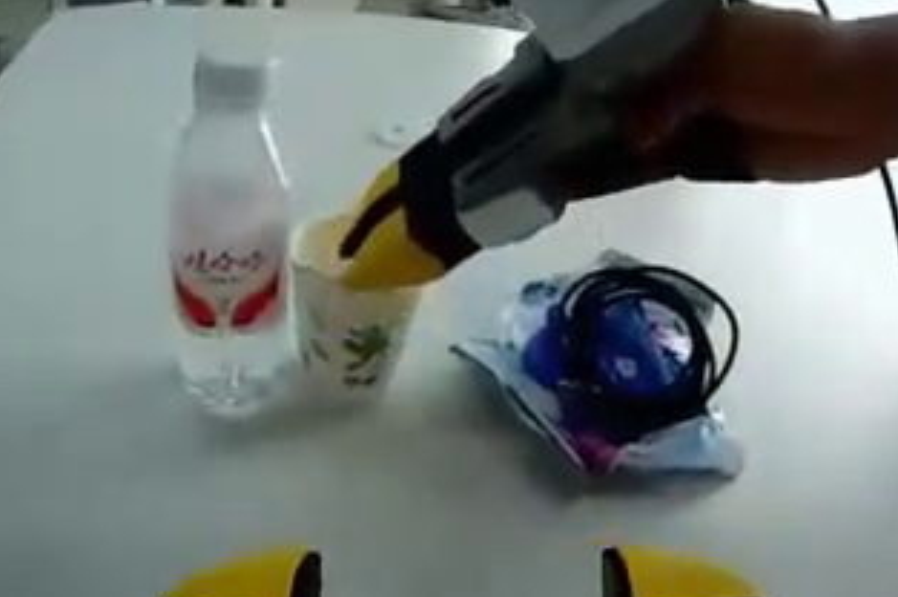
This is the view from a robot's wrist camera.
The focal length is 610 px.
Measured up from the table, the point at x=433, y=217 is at 5 inches.
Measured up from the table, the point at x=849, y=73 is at 9 inches.
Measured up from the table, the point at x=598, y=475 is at 0 inches.
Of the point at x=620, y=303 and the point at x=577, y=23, the point at x=620, y=303 is lower.
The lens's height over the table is 9 inches.
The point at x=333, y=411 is 0 inches above the table.
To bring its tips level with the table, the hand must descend 5 inches.
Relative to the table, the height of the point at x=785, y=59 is 9 inches.
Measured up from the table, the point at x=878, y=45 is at 10 inches.
